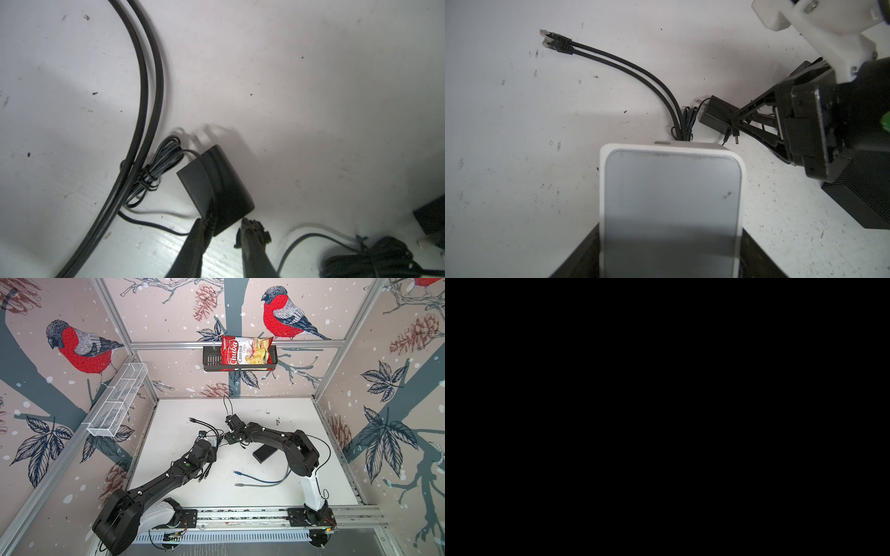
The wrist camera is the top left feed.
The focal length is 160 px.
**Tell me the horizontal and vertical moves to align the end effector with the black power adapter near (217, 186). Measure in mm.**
2 millimetres left, 9 millimetres up

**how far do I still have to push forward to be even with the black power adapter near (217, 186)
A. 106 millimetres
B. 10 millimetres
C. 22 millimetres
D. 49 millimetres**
C.

